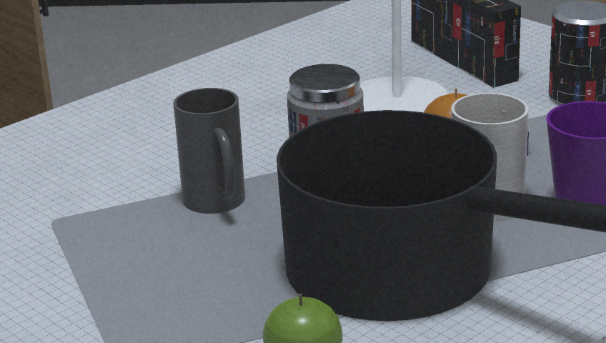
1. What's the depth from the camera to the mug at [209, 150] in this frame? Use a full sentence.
The camera is separated from the mug at [209, 150] by 1.33 metres.
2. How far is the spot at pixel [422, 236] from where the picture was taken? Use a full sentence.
The spot at pixel [422, 236] is at a depth of 1.13 metres.
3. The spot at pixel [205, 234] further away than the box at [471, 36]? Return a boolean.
False
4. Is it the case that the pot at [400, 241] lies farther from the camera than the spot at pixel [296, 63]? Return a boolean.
False
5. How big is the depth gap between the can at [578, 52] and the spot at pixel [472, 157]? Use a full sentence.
Measured from the camera, the can at [578, 52] sits behind the spot at pixel [472, 157] by 0.26 metres.
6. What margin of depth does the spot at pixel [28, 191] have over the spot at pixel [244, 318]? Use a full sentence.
In this image, the spot at pixel [28, 191] is behind the spot at pixel [244, 318] by roughly 0.24 metres.
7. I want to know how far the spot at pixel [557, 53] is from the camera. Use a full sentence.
The spot at pixel [557, 53] has a depth from the camera of 1.54 metres.
